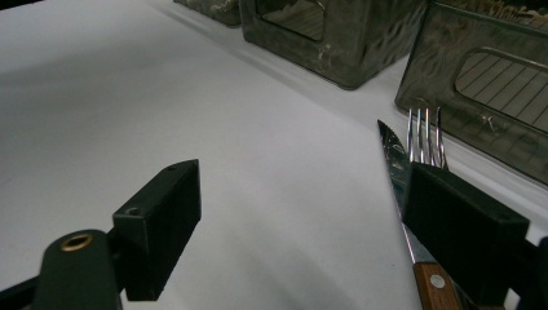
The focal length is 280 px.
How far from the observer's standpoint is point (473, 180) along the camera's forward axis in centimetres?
17.1

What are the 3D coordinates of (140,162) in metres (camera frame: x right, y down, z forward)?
(-0.093, 0.005, 0.194)

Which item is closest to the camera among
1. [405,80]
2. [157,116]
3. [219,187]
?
[219,187]

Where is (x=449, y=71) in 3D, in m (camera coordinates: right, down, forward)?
(0.107, -0.051, 0.170)

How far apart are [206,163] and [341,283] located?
111mm

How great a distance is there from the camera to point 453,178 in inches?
3.29

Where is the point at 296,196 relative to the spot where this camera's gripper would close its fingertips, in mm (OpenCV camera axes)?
(5, 18, 55)

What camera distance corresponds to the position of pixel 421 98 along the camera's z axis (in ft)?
0.64

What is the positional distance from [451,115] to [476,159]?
0.03 metres

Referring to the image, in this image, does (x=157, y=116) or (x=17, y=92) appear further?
(x=17, y=92)

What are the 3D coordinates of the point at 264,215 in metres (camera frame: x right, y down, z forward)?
(-0.005, 0.034, 0.160)

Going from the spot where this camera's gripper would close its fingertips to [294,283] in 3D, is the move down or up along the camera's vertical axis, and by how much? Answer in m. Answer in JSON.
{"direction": "down", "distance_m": 0.055}

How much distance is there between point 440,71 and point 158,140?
0.647ft

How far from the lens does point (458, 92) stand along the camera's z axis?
17.3 centimetres

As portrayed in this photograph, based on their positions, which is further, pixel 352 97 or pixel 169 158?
pixel 352 97

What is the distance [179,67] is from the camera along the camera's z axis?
0.911ft

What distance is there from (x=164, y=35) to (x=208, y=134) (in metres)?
0.20

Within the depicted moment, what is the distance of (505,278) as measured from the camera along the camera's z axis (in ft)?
0.21

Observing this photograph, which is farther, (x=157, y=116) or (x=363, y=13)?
(x=157, y=116)

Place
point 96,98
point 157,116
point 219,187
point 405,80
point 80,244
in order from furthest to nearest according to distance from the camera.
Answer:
1. point 96,98
2. point 157,116
3. point 405,80
4. point 219,187
5. point 80,244

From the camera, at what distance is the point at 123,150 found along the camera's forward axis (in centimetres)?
20.3

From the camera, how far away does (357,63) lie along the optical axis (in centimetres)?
21.9

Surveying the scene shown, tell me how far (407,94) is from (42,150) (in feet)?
0.90

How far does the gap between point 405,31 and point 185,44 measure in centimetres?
22.4

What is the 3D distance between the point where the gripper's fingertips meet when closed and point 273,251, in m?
0.06

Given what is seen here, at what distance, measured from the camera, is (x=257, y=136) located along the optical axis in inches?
8.05

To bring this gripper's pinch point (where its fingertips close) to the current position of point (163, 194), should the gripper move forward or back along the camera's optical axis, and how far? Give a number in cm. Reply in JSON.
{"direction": "back", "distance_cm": 4.3}
